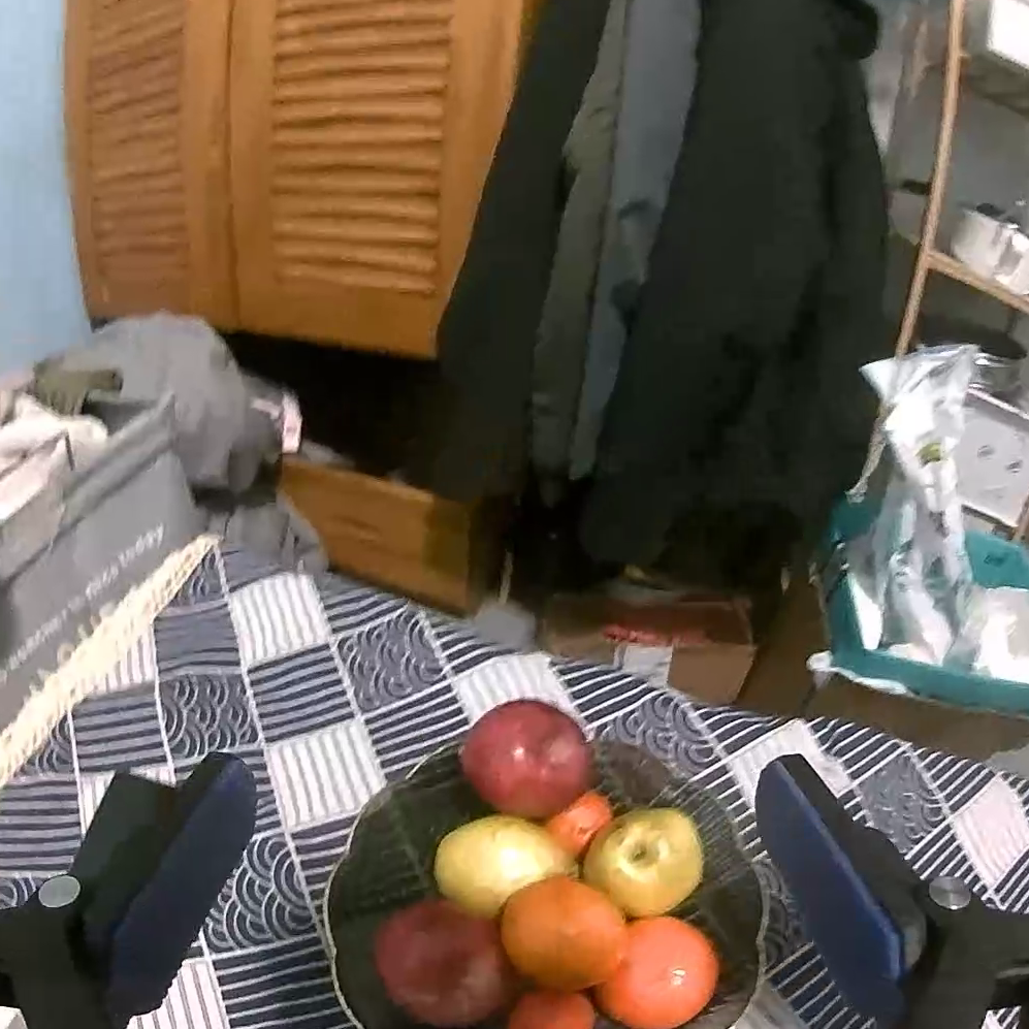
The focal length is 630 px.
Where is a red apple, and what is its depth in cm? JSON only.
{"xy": [526, 758], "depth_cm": 33.7}
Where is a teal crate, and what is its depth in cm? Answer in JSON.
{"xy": [960, 644], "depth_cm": 57.9}
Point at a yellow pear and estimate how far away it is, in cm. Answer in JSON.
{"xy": [496, 861], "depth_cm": 32.1}
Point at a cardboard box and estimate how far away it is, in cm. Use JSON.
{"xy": [650, 631], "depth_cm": 85.3}
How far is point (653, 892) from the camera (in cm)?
30.1
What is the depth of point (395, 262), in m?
0.687
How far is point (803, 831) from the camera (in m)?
0.089
